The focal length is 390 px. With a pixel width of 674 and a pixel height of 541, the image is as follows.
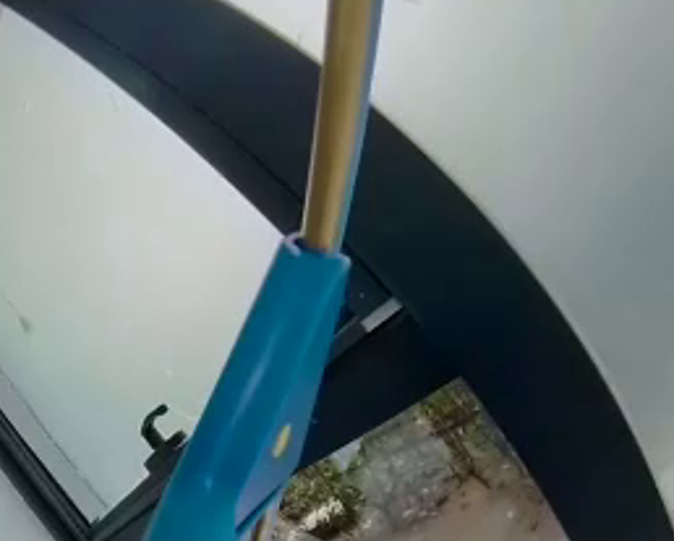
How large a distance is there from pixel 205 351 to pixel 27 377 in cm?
54.8

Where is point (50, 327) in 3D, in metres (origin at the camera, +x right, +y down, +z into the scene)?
(-0.528, 0.076, 0.616)

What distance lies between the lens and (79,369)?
61.7 centimetres

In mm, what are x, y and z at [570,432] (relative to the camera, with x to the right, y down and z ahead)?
(177, 103, 272)

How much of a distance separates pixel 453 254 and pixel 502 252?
0.104ft

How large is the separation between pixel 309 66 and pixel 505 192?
0.161 meters

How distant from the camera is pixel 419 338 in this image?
0.344m

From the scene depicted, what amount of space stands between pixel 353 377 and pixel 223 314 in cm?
20.6

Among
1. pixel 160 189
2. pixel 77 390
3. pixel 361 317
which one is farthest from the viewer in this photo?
pixel 77 390

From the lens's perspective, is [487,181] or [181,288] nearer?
[487,181]

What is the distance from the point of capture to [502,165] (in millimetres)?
310

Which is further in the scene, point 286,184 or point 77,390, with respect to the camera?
point 77,390

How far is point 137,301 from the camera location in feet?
1.748

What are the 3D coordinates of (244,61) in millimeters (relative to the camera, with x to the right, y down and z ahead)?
(-60, -159, 298)

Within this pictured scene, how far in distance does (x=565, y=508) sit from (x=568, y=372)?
0.384 feet

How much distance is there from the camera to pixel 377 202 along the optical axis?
291mm

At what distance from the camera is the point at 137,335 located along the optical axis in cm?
54.7

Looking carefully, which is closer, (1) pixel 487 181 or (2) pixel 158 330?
(1) pixel 487 181

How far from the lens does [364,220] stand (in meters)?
0.296

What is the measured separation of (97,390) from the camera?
2.010ft

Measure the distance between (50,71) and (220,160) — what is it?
39.5 cm

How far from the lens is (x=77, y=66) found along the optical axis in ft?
1.602

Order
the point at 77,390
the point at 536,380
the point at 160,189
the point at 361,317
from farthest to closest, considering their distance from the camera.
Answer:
the point at 77,390
the point at 160,189
the point at 361,317
the point at 536,380
